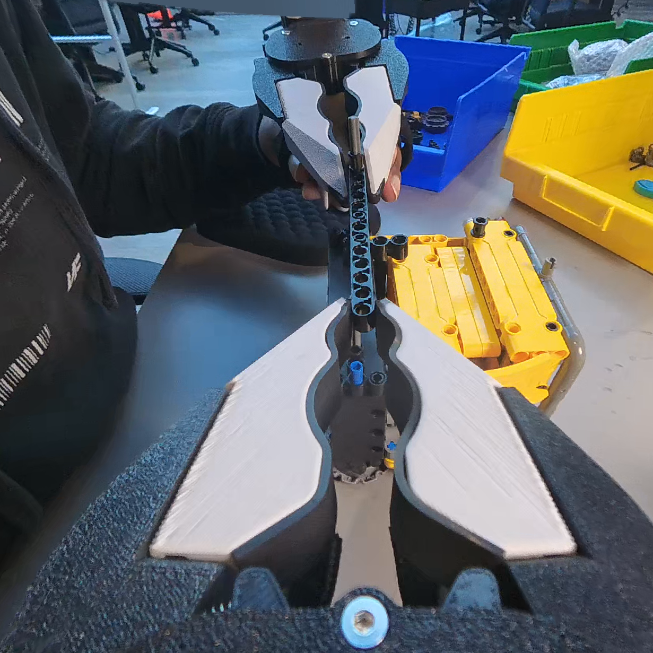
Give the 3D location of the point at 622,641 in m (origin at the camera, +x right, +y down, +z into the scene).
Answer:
(0.037, 0.039, 0.048)

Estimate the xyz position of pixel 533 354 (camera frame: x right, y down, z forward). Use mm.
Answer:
(87, 12, 168)

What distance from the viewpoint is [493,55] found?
612mm

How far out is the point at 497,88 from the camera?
52.1 centimetres

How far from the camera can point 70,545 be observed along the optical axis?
0.07m

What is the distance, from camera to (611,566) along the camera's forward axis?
5.5cm

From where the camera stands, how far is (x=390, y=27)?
2201 millimetres

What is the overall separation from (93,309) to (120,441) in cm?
8.7

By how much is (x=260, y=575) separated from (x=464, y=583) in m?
0.03

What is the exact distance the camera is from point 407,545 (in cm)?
7.4

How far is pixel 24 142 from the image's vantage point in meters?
0.25

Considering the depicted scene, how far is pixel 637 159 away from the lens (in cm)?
51.8

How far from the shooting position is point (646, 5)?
3.64 m

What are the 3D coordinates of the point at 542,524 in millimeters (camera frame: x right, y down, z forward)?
(34, 31, 62)
